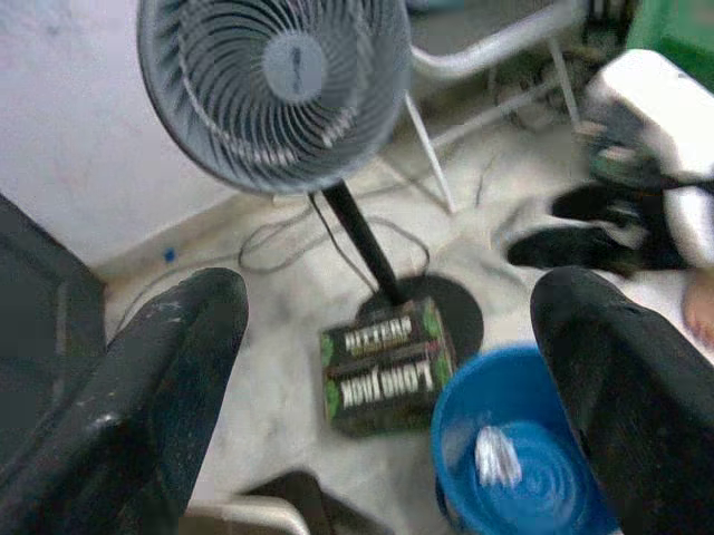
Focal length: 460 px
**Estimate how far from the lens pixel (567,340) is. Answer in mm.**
87

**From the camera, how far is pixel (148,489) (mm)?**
61

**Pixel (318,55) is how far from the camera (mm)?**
424

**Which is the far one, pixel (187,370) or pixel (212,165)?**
pixel (212,165)

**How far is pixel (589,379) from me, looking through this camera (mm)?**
78

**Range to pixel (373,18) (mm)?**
439

